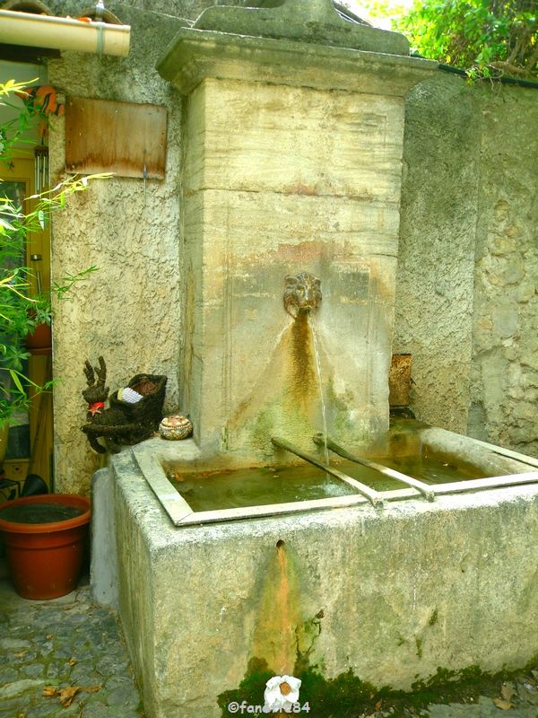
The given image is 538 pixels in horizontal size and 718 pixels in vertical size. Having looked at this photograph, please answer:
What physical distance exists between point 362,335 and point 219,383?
833mm

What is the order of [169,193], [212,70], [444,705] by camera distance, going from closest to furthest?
[444,705] < [212,70] < [169,193]

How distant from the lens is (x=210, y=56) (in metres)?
3.17

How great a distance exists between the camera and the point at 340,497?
9.00 ft

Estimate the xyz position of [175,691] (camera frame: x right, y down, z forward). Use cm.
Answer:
(-32, 114, 235)

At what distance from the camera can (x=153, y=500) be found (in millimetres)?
2715

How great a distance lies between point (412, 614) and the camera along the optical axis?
8.77 ft

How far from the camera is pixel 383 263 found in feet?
12.1

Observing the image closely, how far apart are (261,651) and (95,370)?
5.52 ft

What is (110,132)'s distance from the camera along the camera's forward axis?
3.68 metres

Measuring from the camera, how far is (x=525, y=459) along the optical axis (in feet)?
10.7

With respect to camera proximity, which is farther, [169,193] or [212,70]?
[169,193]

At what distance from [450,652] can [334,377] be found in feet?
4.75

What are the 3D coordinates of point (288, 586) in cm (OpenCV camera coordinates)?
(7, 83, 249)

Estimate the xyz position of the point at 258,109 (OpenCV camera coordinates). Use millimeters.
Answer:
(-51, -1230, 3371)

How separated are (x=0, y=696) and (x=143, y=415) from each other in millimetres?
1388

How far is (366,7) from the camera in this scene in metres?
6.34

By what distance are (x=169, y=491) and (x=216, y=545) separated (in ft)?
1.48

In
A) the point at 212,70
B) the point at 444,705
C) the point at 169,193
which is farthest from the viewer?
the point at 169,193

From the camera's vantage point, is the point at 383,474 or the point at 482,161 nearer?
the point at 383,474

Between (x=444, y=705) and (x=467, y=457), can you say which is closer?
(x=444, y=705)

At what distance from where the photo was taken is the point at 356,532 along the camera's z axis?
8.43 feet

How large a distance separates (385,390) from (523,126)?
2.07 metres
